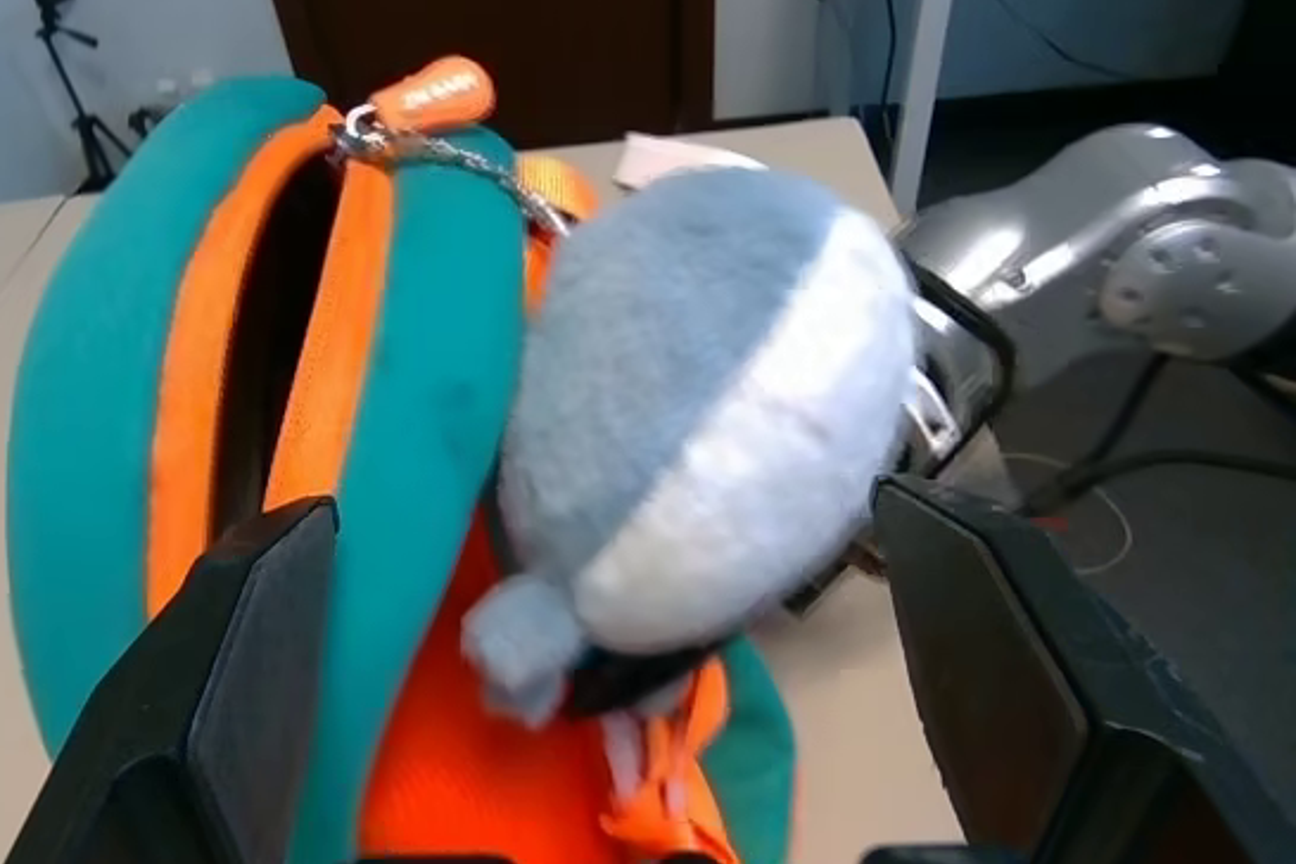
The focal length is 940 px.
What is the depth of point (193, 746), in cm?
7.8
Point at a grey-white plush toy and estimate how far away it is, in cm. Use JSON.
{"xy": [718, 359], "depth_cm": 14.2}
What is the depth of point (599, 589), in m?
0.151
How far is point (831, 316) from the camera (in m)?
0.142
